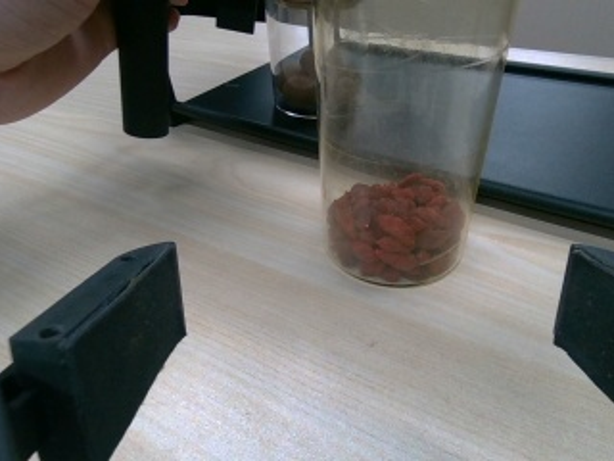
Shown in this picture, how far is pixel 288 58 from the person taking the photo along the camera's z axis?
270 millimetres

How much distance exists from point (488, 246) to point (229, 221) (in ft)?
0.417

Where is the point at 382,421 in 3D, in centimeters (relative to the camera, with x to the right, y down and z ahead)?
(2.4, 6.0, 12.9)

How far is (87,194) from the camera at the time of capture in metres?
0.245

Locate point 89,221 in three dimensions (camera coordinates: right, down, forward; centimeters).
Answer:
(-11.3, -0.4, 22.4)

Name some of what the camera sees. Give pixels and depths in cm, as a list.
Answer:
- berry jar (400, 145): 13.8 cm

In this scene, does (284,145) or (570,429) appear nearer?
(570,429)

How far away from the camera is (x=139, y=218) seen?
0.224m

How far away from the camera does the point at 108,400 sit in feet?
0.220

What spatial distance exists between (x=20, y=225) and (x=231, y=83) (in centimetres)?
19.5

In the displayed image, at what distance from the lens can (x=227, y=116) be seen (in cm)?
28.5

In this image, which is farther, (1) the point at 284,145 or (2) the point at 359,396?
(1) the point at 284,145

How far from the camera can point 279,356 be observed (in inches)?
5.93

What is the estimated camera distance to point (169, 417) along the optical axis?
135mm

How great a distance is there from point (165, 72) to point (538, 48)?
155.4 centimetres

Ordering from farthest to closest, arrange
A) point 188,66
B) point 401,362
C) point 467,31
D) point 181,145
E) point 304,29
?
1. point 188,66
2. point 181,145
3. point 304,29
4. point 401,362
5. point 467,31

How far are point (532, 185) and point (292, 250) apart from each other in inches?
5.14

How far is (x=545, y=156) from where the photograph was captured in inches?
9.22
